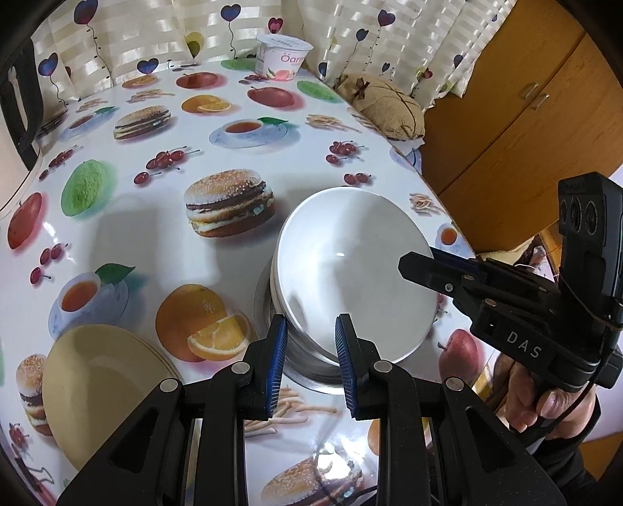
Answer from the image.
Q: Taking 10 centimeters as the threshold, is the surface at 252,399 beyond it from the camera? (Y/N)
A: N
Q: Tell me the distance between the surface at 234,224 and the surface at 252,399. Use cm.
A: Just about 18.3 centimeters.
Q: depth of the surface at 206,101
Use cm.
A: I'd say 29.2 centimeters.
